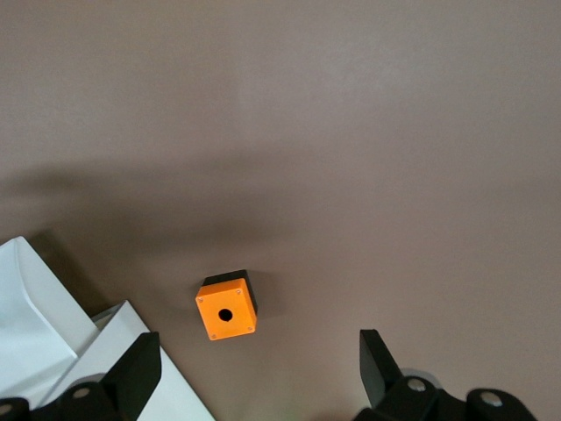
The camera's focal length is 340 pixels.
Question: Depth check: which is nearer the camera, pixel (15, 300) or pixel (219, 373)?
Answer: Pixel (15, 300).

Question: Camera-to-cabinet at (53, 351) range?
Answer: 50.5 cm.

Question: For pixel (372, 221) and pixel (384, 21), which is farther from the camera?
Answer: Pixel (372, 221).

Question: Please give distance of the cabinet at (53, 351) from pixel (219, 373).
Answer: 26.9 cm.

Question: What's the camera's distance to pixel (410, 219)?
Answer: 52.5 cm.

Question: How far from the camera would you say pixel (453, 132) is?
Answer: 48.5 cm.

